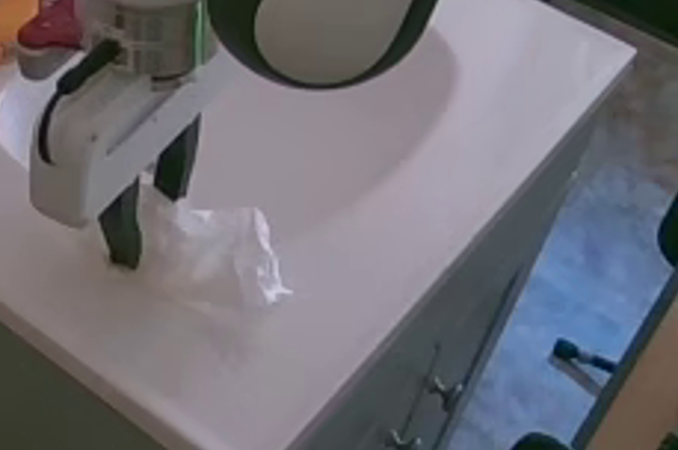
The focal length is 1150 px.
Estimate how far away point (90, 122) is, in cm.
62.1
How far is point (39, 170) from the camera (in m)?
0.646
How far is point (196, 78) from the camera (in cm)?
71.9
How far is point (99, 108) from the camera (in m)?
0.625
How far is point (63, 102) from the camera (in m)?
0.617
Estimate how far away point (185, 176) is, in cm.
78.7
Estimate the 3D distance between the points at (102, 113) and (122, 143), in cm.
4.1
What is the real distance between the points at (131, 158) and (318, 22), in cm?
20.4
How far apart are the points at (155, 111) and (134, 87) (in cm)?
4.0
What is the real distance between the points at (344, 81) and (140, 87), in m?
0.155
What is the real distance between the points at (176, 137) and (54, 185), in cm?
13.5
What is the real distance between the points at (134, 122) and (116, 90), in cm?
3.8
